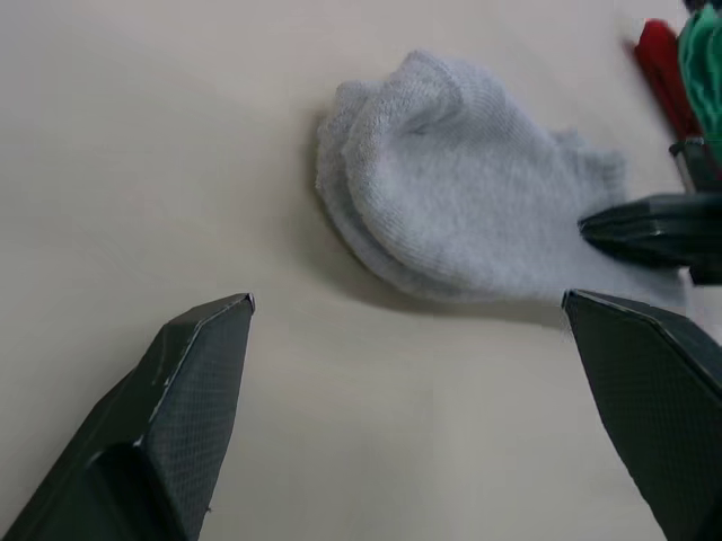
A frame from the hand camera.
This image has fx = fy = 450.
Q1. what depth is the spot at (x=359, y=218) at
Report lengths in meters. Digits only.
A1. 0.122

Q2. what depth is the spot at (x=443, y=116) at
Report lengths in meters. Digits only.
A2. 0.135

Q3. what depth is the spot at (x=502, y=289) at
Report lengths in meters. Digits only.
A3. 0.138

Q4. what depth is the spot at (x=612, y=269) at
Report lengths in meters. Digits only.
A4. 0.201

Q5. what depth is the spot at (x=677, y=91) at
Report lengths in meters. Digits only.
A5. 0.378

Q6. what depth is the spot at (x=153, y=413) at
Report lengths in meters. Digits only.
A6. 0.059

